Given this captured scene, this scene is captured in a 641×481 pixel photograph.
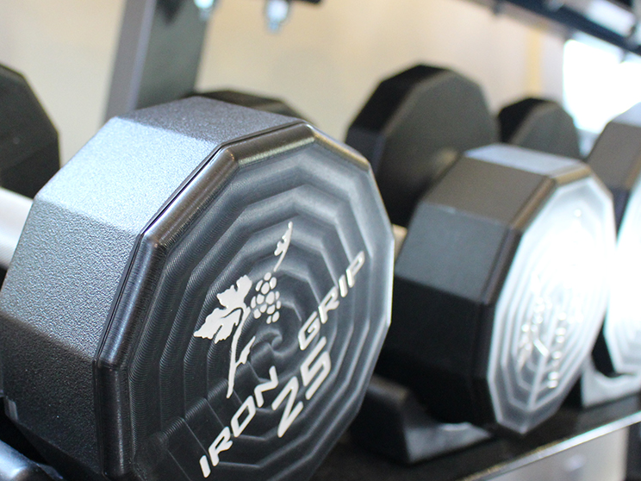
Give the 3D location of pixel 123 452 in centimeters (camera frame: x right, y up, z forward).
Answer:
(-8, -9, 32)

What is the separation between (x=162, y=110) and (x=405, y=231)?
0.84ft

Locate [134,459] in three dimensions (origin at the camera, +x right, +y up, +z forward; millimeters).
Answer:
(-75, -89, 322)

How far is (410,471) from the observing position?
1.89ft

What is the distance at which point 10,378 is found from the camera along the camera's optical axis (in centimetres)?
35

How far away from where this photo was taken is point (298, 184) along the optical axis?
1.19 feet

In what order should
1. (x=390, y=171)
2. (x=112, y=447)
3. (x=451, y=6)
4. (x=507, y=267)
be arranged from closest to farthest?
(x=112, y=447)
(x=507, y=267)
(x=390, y=171)
(x=451, y=6)

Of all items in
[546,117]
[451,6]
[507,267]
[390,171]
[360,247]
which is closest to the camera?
[360,247]

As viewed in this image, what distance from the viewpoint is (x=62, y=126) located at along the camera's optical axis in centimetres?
82

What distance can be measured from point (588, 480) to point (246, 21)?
1.30m

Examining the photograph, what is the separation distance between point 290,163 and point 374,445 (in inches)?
11.7

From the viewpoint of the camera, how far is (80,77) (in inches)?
32.6

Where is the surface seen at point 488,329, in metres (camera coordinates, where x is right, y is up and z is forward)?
(0.10, -0.05, 0.51)

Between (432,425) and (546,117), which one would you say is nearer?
(432,425)

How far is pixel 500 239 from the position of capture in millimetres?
514

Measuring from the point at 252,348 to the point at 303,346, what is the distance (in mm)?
38

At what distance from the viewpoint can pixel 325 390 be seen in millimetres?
423

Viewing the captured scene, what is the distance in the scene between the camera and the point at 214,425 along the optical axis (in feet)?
1.18

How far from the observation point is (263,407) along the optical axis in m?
0.38

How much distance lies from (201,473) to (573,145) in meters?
0.76

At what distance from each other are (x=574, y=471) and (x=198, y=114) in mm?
1571

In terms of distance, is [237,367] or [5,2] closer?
[237,367]

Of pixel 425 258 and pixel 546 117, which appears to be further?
pixel 546 117
